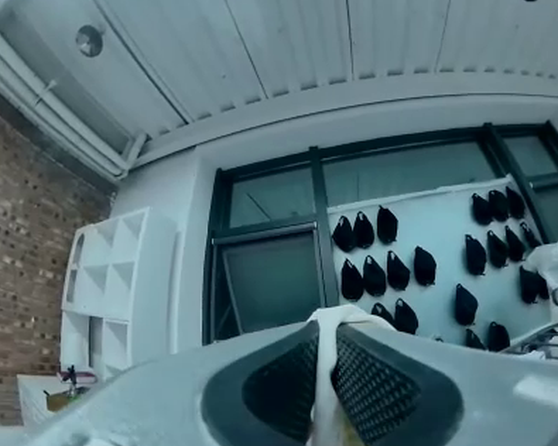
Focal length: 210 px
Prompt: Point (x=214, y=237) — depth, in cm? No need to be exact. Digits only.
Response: 175

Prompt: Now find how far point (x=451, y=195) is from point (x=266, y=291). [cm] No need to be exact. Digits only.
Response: 164

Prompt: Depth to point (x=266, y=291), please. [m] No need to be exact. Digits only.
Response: 1.67

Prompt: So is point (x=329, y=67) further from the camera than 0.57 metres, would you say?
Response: yes

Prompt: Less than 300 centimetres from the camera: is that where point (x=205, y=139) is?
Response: yes

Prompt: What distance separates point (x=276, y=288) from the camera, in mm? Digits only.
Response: 1644

